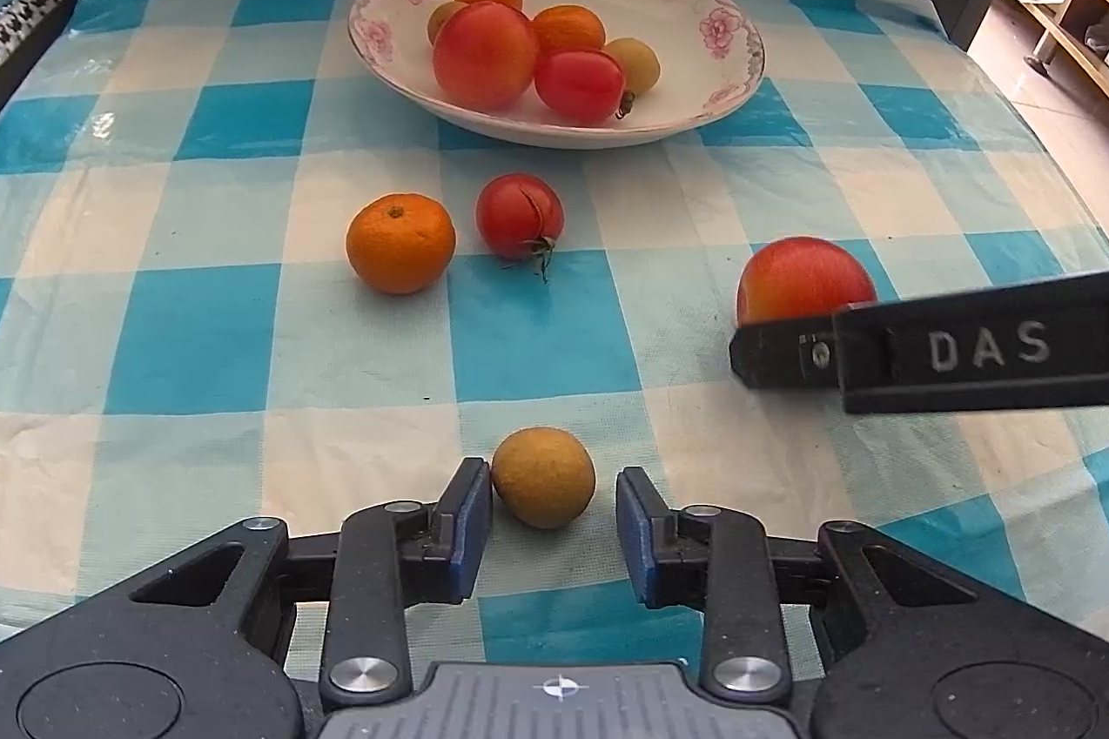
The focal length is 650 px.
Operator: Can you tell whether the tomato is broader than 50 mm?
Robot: No.
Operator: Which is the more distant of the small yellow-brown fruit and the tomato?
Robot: tomato
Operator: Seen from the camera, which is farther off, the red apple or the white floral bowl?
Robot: white floral bowl
